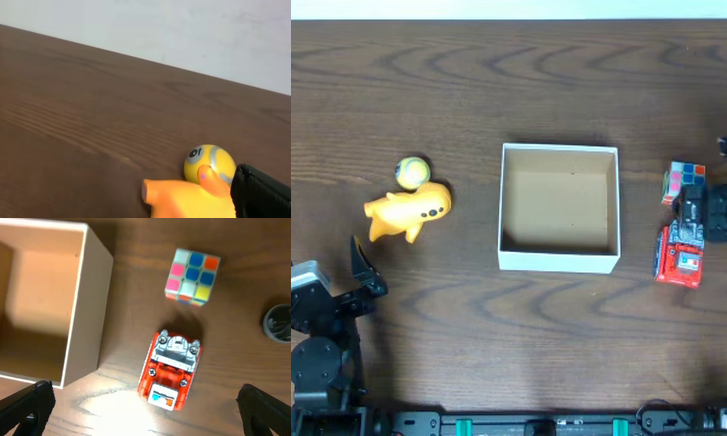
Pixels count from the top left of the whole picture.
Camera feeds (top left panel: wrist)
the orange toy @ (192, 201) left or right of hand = right
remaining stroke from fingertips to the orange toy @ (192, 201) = 8.0 cm
